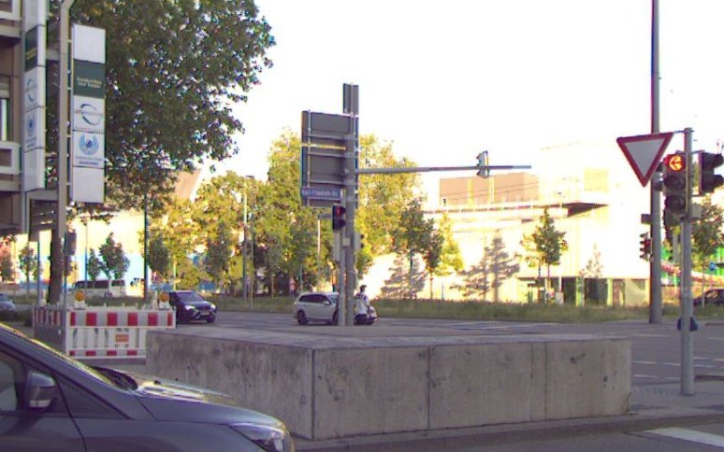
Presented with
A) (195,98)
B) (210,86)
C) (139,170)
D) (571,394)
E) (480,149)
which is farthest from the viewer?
(139,170)

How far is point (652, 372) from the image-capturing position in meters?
15.5

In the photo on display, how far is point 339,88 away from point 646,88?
50.1 feet

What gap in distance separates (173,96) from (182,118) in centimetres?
356

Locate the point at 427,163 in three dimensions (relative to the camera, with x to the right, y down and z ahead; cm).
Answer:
(209, -194, 3055)

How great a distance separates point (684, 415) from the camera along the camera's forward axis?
31.9 ft

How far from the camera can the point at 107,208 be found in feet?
163

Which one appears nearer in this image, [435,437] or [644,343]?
[435,437]

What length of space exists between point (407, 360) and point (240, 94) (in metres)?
27.9

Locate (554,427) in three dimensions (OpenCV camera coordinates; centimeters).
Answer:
(177, 181, 868)

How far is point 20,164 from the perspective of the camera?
949 inches

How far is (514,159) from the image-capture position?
33.1 m

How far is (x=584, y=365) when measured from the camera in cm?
946

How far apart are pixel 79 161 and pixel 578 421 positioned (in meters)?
21.4

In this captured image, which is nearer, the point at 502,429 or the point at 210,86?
the point at 502,429

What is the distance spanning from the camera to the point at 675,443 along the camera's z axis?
8.27m

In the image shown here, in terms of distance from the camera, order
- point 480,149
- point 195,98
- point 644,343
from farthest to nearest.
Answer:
point 195,98
point 480,149
point 644,343

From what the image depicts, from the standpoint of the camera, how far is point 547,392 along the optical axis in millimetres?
9094

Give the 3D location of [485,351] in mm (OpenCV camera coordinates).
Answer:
(1131, 1133, 8686)

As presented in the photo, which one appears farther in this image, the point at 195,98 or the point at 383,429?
the point at 195,98

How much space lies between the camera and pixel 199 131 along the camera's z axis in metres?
35.2

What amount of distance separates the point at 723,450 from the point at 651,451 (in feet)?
2.17

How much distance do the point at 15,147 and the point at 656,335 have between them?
18.2 meters
